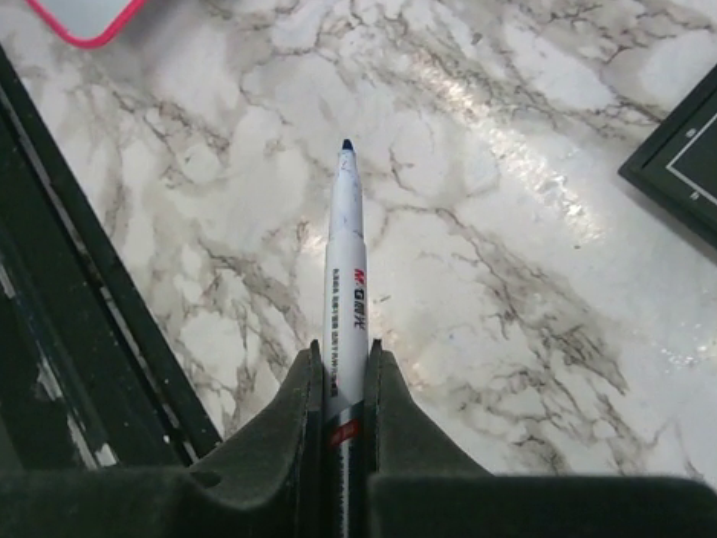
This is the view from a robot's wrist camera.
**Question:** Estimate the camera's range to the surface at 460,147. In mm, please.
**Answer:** 336

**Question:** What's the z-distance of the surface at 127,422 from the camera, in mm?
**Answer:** 412

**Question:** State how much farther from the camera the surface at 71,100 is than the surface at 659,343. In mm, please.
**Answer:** 206

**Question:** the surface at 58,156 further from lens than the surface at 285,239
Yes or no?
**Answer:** Yes.

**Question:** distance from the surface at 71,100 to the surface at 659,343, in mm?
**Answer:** 457

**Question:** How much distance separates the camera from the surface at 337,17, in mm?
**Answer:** 385

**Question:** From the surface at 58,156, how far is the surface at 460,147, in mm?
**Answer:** 335

